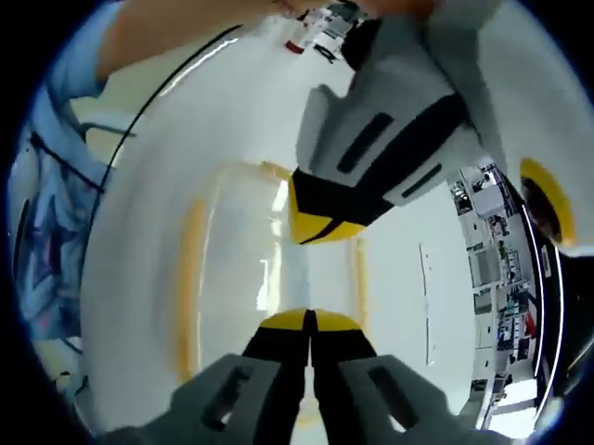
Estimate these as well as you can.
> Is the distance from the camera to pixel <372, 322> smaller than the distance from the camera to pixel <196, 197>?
nope
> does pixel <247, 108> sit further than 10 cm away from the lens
yep
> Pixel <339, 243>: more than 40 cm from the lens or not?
nope
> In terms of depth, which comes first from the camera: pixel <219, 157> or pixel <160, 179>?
pixel <160, 179>
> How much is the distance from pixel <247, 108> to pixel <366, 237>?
~24.8 cm
